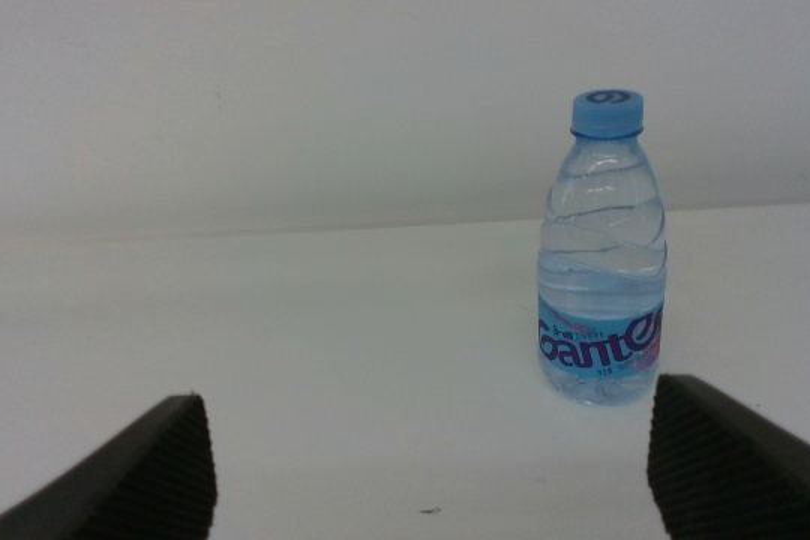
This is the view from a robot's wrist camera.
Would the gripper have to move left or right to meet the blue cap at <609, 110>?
Right, judging by the image.
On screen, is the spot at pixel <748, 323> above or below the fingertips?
The spot at pixel <748, 323> appears above the fingertips in the camera image.
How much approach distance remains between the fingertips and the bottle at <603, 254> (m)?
0.212 m along the approach axis.
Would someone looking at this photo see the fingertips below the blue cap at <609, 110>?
Yes.
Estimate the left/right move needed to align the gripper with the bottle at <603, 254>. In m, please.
0.089 m right to line up with the bottle at <603, 254>.
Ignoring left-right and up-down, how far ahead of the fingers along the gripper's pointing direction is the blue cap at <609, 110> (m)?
0.212 m more.
